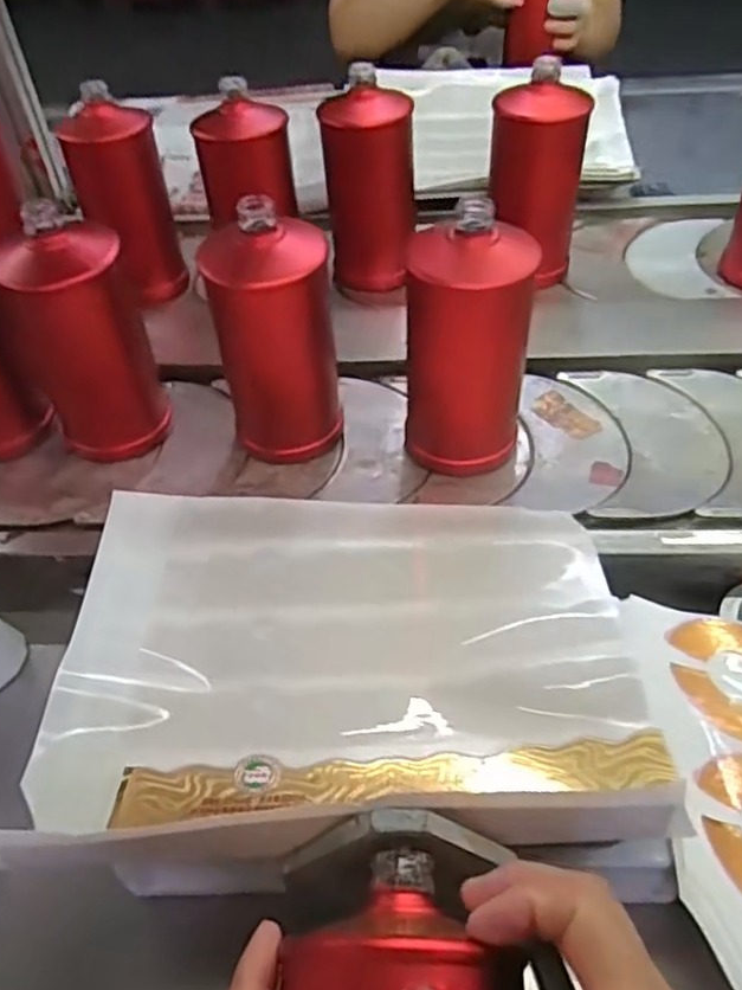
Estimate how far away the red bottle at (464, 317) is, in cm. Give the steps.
Endpoints: (482, 197), (445, 475)
Real size ≈ 20.2 cm
Size in pixels = sqrt((482 - 445)^2 + (475 - 197)^2) = 280 px
Focal length ≈ 750 px
Distance = focal length * real size / size in pixels = 750 * 20.2 / 280 = 54.1 cm
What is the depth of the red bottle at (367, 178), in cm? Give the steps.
Endpoints: (364, 62), (370, 293)
Real size ≈ 22.9 cm
Size in pixels = sqrt((370 - 364)^2 + (293 - 62)^2) = 231 px
Distance = focal length * real size / size in pixels = 750 * 22.9 / 231 = 74.4 cm
